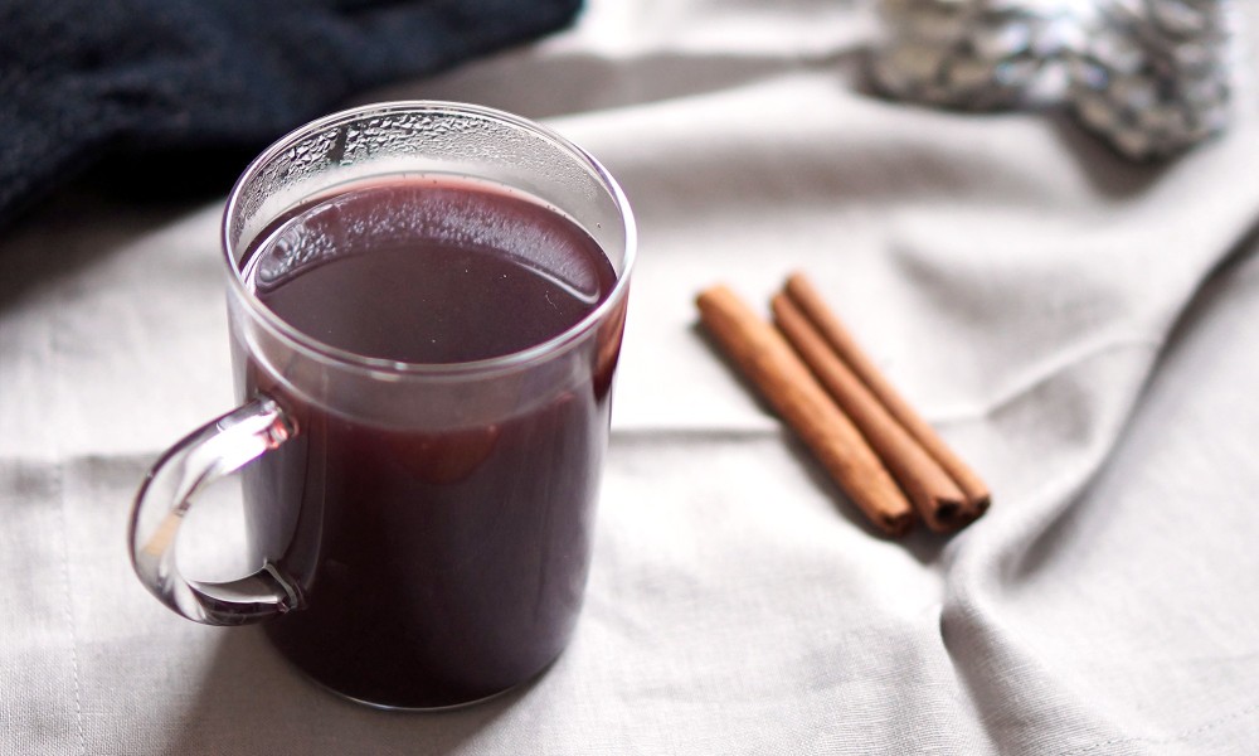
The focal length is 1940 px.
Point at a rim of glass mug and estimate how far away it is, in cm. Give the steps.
Location: (424, 368)
Opposite edges: (220, 247), (636, 243)
Size in the image = √((636 − 220)² + (247 − 243)²) = 416 px
Physical size ≈ 7.8 cm
Distance = focal length × physical size ÷ size in the image = 1940 × 7.8 ÷ 416 = 36.4 cm
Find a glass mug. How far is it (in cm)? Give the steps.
Location: (411, 435)
Opposite edges: (360, 697), (461, 107)
Size in the image = √((461 − 360)² + (697 − 107)²) = 599 px
Physical size ≈ 11.9 cm
Distance = focal length × physical size ÷ size in the image = 1940 × 11.9 ÷ 599 = 38.5 cm
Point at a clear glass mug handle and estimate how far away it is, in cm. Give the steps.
Location: (178, 500)
Opposite edges: (198, 621), (220, 417)
Size in the image = √((220 − 198)² + (621 − 417)²) = 205 px
Physical size ≈ 3.8 cm
Distance = focal length × physical size ÷ size in the image = 1940 × 3.8 ÷ 205 = 36.0 cm
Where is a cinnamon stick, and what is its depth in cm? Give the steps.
Location: (806, 407)
Opposite edges: (705, 291), (907, 531)
Size in the image = √((907 − 705)² + (531 − 291)²) = 314 px
Physical size ≈ 7.9 cm
Distance = focal length × physical size ÷ size in the image = 1940 × 7.9 ÷ 314 = 48.8 cm
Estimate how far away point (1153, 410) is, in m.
0.512
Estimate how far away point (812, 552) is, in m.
0.456
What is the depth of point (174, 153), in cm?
50.7
